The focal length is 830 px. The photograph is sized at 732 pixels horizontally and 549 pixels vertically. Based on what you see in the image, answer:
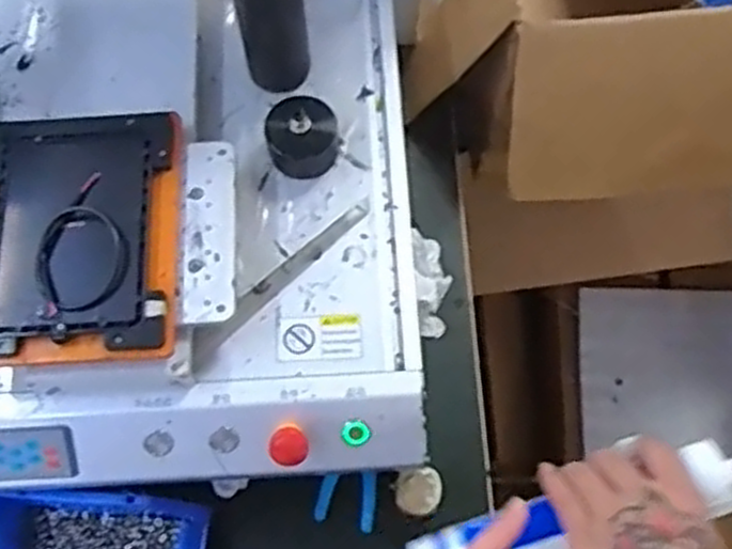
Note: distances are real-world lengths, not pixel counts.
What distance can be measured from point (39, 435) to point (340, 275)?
259mm

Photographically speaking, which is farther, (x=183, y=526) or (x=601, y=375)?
(x=601, y=375)

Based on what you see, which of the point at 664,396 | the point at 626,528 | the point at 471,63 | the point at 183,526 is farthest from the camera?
the point at 664,396

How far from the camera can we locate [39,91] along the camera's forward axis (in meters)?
0.730

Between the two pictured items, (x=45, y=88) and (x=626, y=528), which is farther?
(x=45, y=88)

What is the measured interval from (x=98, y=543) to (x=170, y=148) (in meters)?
0.353

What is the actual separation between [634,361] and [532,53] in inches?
27.69

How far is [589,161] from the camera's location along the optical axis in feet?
2.762

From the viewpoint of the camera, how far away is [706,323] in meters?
1.266

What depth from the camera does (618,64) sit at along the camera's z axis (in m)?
0.763

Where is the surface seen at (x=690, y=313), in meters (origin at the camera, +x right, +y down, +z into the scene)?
(0.494, 0.059, 1.276)

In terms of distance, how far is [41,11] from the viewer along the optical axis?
2.496 feet

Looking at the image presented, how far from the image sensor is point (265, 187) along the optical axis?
686 mm

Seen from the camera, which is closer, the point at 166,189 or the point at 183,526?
the point at 166,189

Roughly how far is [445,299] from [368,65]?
0.231 meters

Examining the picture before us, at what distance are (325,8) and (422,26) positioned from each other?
0.476 feet

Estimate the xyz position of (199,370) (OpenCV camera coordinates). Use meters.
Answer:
(-0.126, 0.072, 0.626)

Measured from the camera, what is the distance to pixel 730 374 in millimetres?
1282

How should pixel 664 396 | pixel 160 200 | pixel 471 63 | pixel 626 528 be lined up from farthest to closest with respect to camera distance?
pixel 664 396, pixel 471 63, pixel 160 200, pixel 626 528

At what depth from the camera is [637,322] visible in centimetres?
131.8

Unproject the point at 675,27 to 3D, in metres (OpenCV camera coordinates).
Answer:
(0.274, -0.219, 0.742)

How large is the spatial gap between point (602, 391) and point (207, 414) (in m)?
0.840

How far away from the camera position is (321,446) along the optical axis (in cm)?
62.5
